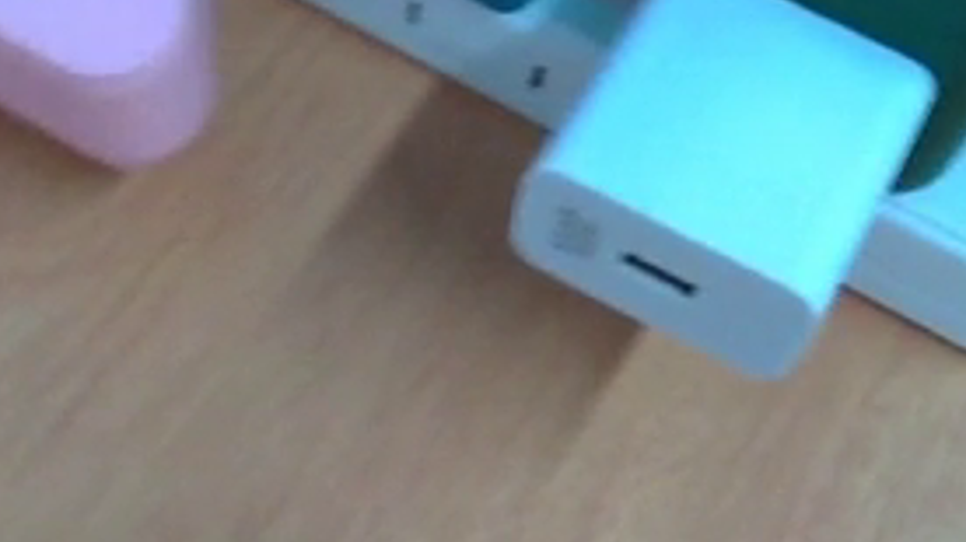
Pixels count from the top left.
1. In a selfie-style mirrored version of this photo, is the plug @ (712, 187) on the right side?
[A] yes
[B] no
B
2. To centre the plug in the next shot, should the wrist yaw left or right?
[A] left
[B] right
B
